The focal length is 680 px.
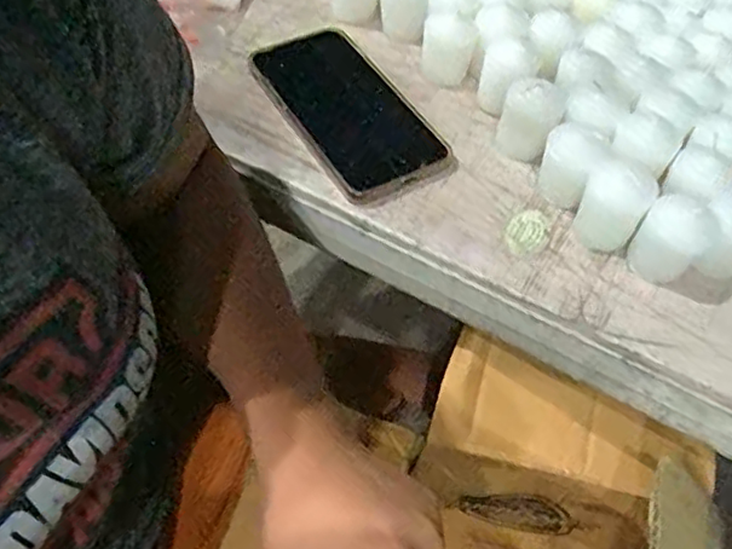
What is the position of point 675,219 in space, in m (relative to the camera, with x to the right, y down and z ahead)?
(0.173, -0.031, 0.380)

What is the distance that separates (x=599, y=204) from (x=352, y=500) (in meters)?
0.228

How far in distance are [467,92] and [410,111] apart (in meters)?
0.056

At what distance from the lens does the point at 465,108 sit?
48.4 centimetres

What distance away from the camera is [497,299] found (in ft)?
1.309

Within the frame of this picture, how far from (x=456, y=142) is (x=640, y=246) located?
141 millimetres

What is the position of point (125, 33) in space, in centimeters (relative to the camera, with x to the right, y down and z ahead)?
(-9.4, -9.4, 26.6)

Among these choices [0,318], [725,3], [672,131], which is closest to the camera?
[0,318]

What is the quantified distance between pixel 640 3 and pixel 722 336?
0.860ft

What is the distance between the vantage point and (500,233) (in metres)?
0.417

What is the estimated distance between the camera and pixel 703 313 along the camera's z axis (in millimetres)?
389

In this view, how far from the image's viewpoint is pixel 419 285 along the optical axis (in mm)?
427

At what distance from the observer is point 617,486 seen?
1.488 feet

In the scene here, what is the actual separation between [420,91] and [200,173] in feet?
0.633

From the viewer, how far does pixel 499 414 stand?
46.4 cm

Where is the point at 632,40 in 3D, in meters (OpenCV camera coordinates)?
(0.186, -0.164, 0.475)

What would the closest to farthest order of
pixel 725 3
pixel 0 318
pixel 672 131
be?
pixel 0 318
pixel 672 131
pixel 725 3

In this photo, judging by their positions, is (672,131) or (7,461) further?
(672,131)

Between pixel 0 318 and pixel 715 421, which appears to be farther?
pixel 715 421

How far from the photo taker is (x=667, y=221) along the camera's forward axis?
0.381 metres

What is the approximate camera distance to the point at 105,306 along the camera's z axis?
0.868 feet

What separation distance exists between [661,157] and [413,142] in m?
0.150

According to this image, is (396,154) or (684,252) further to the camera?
(396,154)
